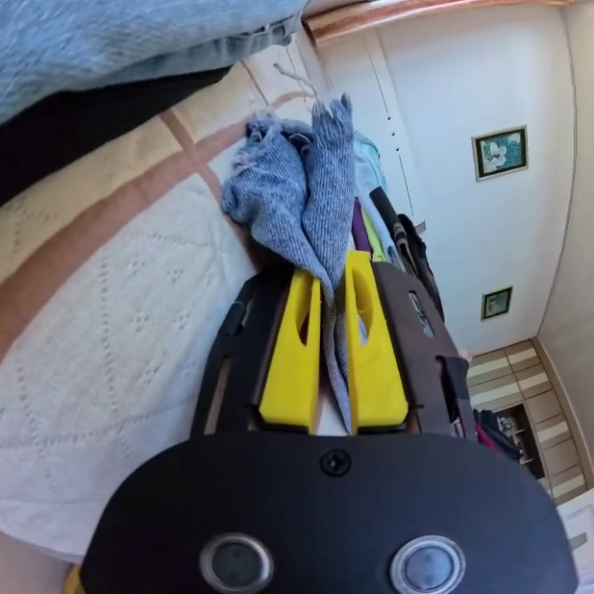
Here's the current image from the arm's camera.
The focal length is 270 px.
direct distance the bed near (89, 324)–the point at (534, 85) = 288cm
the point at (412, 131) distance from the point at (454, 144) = 40cm
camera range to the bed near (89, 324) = 7cm
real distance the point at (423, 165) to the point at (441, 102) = 58cm
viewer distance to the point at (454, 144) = 178cm
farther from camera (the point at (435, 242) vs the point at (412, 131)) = the point at (435, 242)
